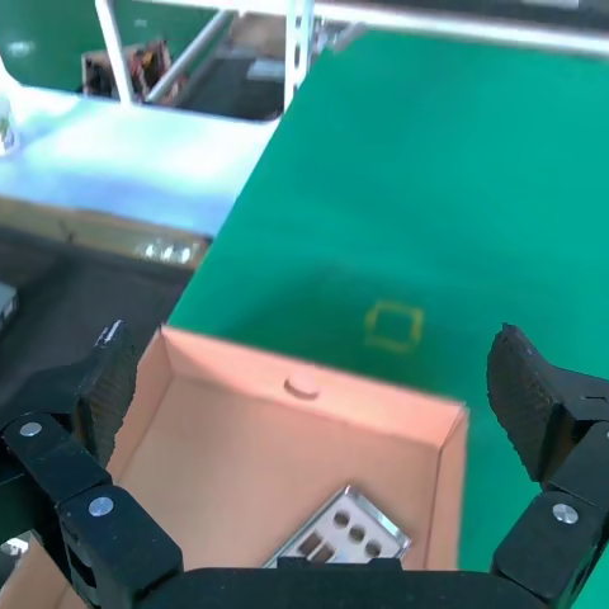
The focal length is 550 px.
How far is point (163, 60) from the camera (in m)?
1.655
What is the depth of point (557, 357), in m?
0.355
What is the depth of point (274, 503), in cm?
29.4
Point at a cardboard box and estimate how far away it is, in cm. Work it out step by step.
Location: (254, 456)
Edges: (271, 555), (320, 367)
Apparent size = √((320 - 271)² + (555 - 367)²) = 194 px
Actual size ≈ 9.9 cm
Depth = focal length · actual size / apparent size = 550 · 9.9 / 194 = 28.1 cm
